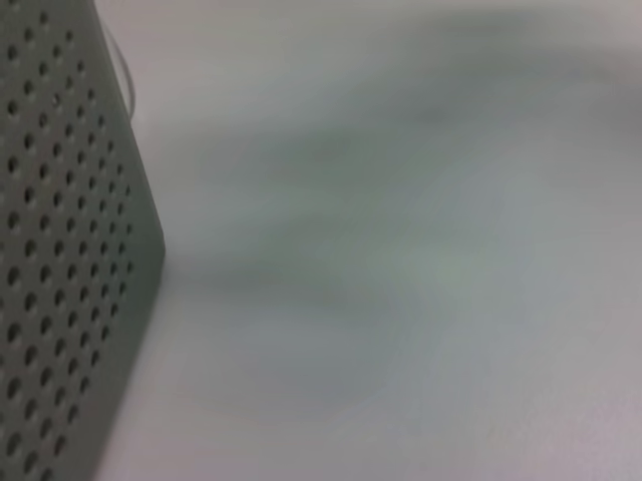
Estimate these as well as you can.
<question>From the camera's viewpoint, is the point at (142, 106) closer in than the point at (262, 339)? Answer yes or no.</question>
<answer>no</answer>
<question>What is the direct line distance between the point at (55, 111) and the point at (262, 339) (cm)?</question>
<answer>11.9 centimetres</answer>
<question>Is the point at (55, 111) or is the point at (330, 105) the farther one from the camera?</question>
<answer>the point at (330, 105)</answer>
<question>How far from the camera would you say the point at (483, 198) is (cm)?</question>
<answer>30.3 centimetres</answer>
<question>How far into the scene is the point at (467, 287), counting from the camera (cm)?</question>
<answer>26.4 centimetres</answer>
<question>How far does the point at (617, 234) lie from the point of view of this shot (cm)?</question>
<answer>27.7 centimetres</answer>
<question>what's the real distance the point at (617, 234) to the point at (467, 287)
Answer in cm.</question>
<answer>7.5 centimetres</answer>
